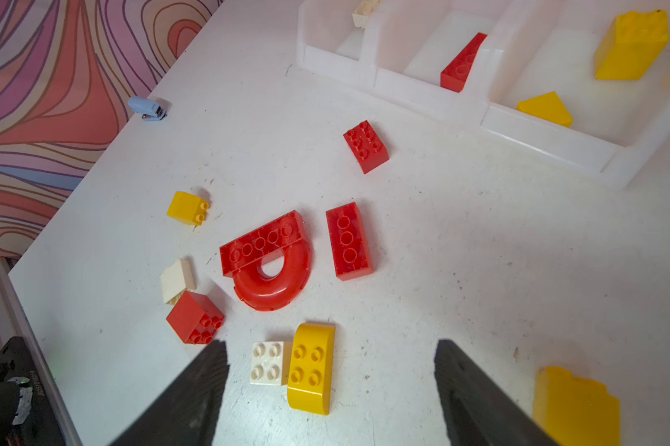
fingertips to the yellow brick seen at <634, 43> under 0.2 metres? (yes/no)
no
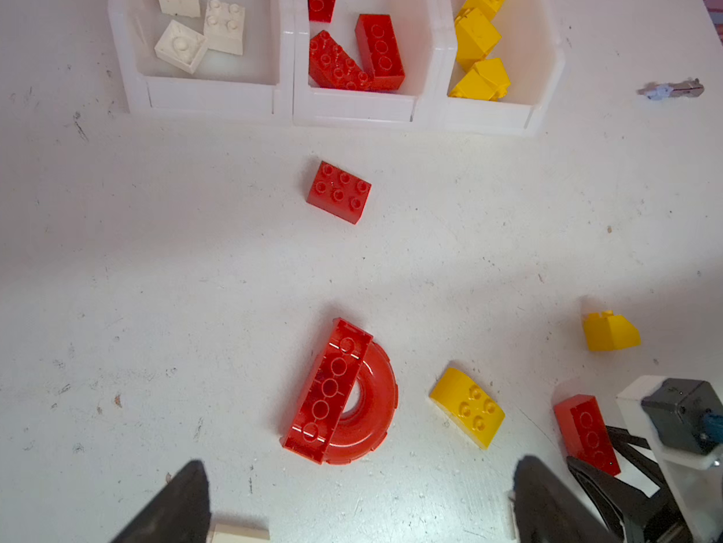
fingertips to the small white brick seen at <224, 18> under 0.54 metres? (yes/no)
yes
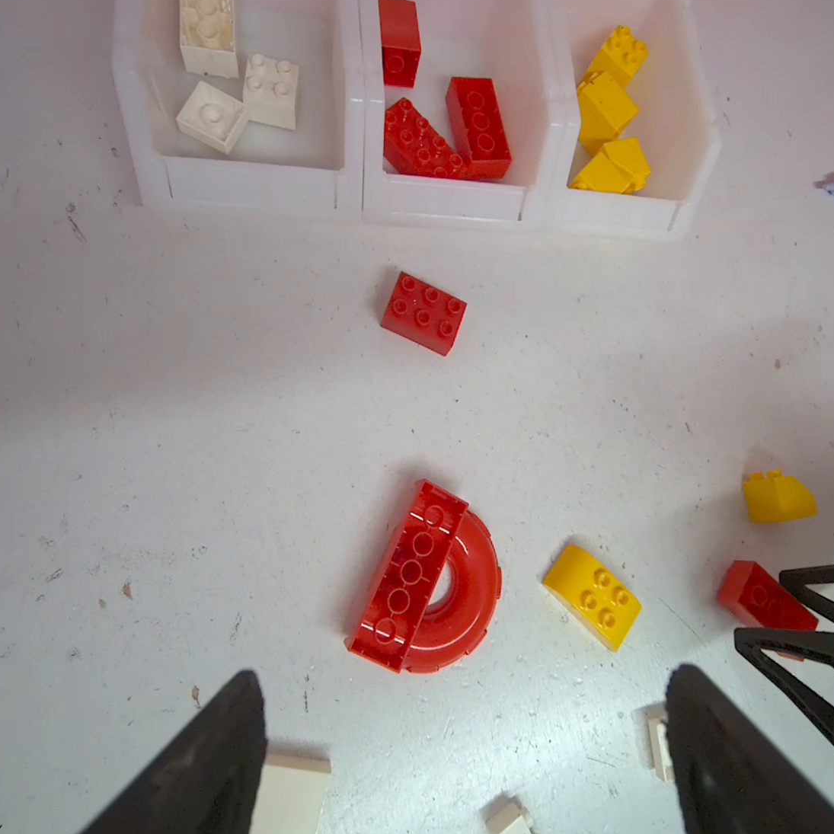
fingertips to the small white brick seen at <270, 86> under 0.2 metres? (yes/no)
no
